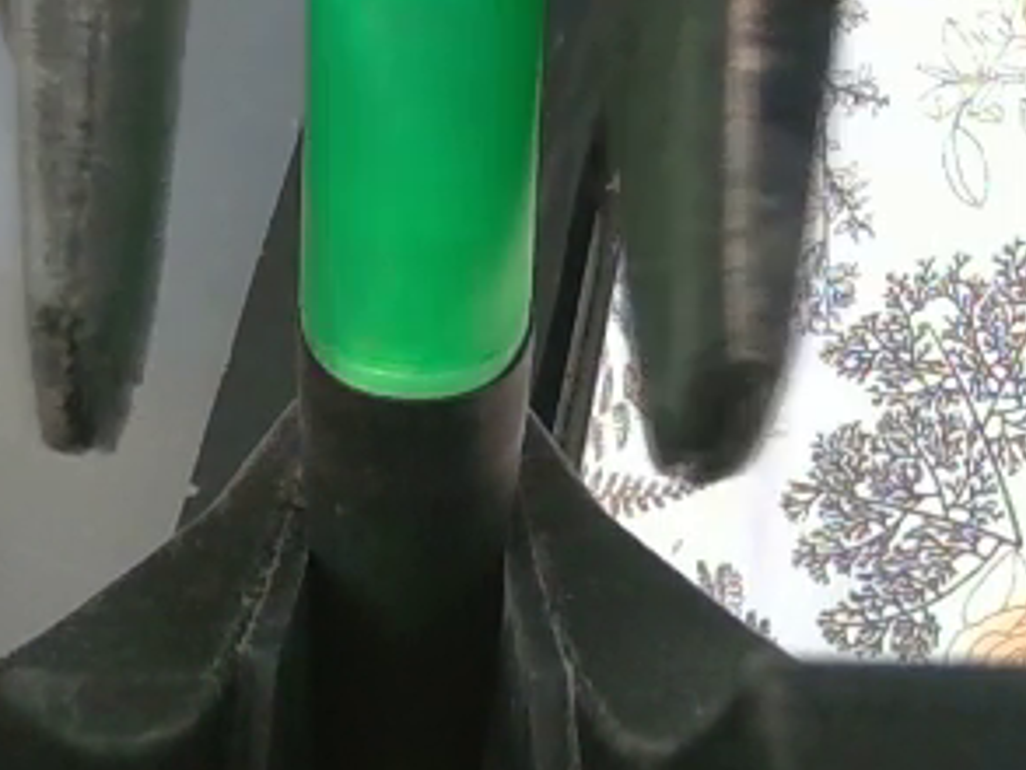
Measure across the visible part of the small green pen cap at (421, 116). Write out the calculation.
Real span ≈ 1.4 cm
Opposite edges: (307, 114), (538, 120)
Span in the image = √((538 - 307)² + (120 - 114)²) = 231 px
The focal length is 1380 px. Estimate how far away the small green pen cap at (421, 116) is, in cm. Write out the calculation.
Depth = focal length · real span / span in the image = 1380 · 1.4 / 231 = 8.4 cm
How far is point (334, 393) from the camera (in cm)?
9.2
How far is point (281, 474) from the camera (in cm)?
11.6
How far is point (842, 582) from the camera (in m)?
0.260
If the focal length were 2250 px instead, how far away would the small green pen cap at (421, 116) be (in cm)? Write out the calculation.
Depth = focal length · real span / span in the image = 2250 · 1.4 / 231 = 13.6 cm
